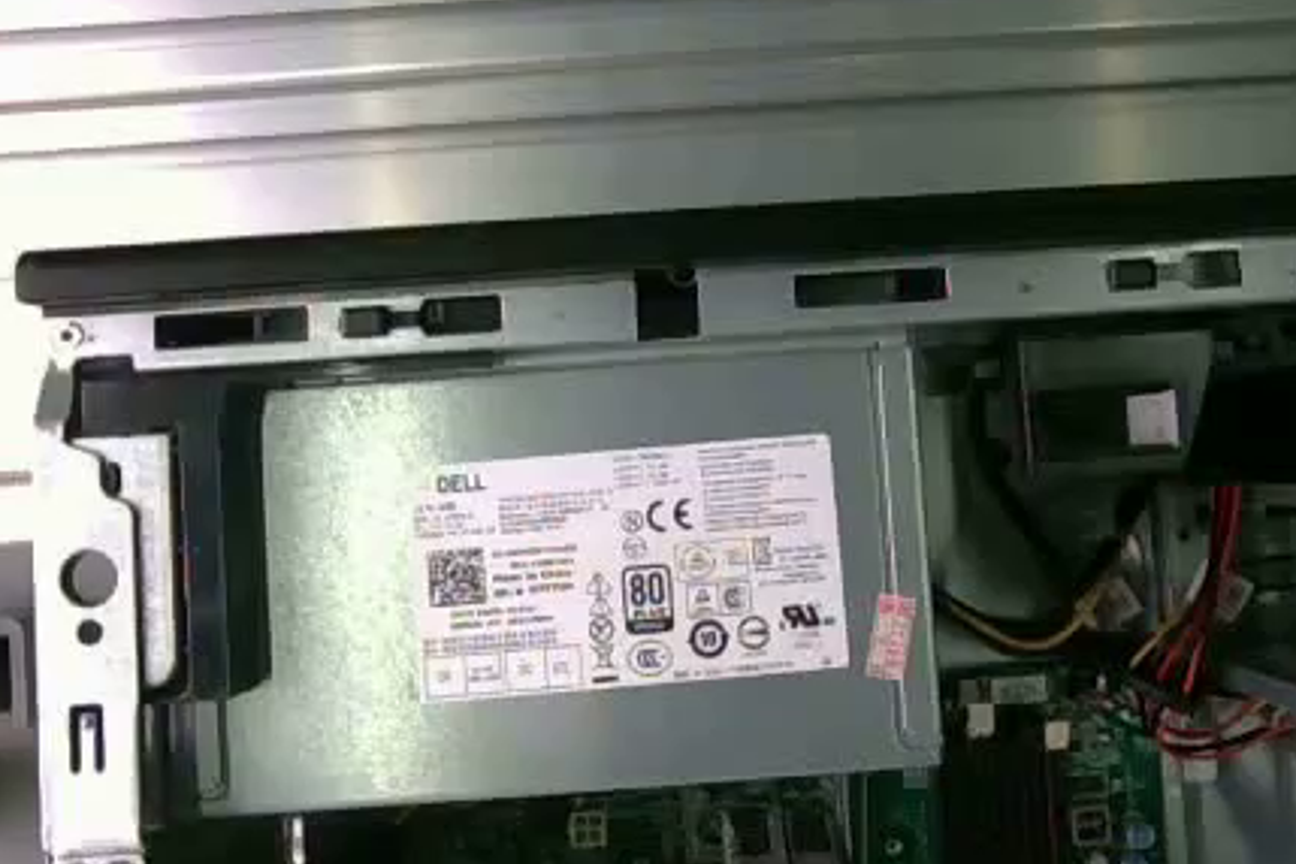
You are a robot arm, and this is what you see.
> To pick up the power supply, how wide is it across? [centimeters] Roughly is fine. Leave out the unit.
8
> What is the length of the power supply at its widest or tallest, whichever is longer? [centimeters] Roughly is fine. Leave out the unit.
12
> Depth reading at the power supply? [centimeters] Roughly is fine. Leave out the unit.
22
